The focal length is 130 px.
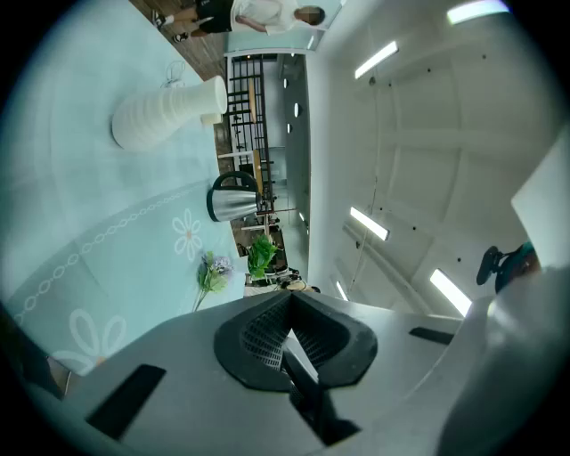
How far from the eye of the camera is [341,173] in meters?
3.778

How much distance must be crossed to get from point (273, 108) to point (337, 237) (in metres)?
4.933

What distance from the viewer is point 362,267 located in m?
3.774

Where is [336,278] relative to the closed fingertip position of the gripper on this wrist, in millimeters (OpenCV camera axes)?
(1923, 2094, 4989)

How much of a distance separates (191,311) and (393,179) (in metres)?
3.721

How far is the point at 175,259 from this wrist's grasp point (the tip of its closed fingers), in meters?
0.350

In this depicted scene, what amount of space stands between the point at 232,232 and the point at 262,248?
0.745 feet

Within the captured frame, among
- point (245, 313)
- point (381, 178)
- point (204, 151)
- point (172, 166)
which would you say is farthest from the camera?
point (381, 178)

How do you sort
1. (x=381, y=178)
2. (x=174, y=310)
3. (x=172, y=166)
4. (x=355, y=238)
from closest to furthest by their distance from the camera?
(x=174, y=310) → (x=172, y=166) → (x=381, y=178) → (x=355, y=238)

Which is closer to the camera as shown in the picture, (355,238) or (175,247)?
(175,247)

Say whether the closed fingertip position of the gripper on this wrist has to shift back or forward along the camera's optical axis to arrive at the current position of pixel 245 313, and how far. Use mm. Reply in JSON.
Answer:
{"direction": "back", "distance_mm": 39}

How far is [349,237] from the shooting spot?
418.6 centimetres

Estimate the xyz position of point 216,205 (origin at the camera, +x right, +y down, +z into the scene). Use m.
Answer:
(-0.295, -0.084, 0.512)

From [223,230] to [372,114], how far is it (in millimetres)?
4119

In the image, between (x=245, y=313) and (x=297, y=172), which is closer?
(x=245, y=313)

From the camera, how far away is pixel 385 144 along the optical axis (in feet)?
8.257

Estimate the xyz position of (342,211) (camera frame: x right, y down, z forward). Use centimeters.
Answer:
(180.4, -47.3, 432.6)

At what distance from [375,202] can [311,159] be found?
2.107 m

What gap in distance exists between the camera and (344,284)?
4.574 m

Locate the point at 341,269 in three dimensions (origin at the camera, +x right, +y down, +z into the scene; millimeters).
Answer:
(1977, 1642, 4713)

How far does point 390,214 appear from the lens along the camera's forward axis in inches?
108.61

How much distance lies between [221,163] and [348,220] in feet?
12.703

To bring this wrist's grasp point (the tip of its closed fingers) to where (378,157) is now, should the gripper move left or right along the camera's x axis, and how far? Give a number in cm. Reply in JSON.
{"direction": "right", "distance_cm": 224.1}

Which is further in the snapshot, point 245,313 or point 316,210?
point 316,210

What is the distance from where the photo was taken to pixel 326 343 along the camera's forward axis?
0.066m

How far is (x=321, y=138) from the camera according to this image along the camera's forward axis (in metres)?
3.341

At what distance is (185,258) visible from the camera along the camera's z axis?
0.330 metres
